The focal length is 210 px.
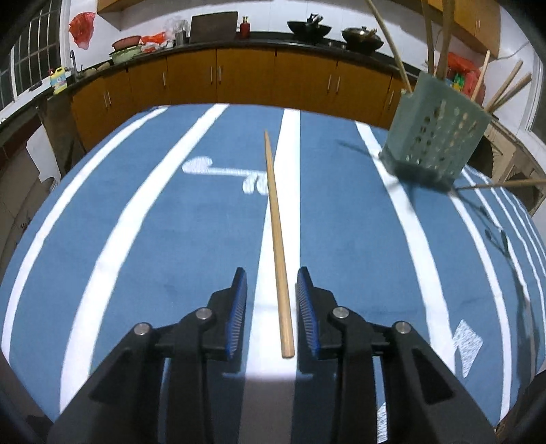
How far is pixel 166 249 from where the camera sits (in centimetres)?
14.1

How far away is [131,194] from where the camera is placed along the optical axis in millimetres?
175

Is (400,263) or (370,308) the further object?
(400,263)

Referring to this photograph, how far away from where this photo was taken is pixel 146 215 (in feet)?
0.53

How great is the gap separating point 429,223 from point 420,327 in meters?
0.12

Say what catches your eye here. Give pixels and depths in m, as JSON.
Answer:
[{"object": "single chopstick", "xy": [277, 239], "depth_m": 0.154}, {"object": "green perforated utensil holder", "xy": [435, 137], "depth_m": 0.180}, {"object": "blue-and-white striped worktop", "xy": [137, 222], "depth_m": 0.154}]

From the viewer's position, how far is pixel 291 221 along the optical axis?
0.17m

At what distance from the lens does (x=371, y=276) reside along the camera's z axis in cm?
14.0

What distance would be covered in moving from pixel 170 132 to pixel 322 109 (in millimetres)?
1243

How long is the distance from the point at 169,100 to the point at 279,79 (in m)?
0.82

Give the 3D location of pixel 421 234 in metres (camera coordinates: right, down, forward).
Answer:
(0.150, 0.011, 0.172)

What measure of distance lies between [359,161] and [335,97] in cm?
119.6

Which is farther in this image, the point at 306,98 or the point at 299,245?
the point at 306,98

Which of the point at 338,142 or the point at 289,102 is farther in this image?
the point at 289,102

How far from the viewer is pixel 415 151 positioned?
7.98 inches

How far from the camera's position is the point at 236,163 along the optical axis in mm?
217

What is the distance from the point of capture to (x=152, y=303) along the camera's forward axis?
11.3cm

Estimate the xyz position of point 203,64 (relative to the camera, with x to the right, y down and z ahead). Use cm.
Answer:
(-44.8, -103.3, 102.1)
